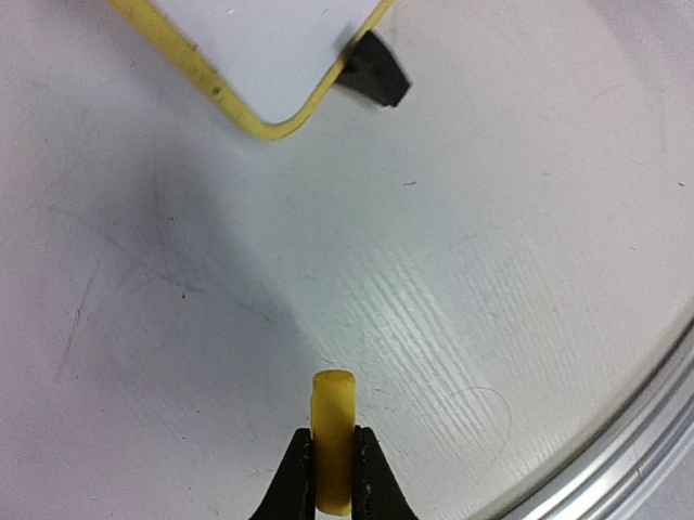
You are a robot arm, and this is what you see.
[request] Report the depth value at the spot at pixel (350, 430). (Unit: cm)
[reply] 8.6 cm
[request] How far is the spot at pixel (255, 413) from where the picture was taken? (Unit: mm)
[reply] 147 mm
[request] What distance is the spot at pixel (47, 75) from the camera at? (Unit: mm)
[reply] 133 mm
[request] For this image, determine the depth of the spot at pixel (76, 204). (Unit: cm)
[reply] 13.7 cm
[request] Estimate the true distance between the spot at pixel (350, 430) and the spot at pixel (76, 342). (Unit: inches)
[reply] 5.3 in
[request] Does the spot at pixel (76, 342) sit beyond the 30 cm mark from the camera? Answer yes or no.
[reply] no
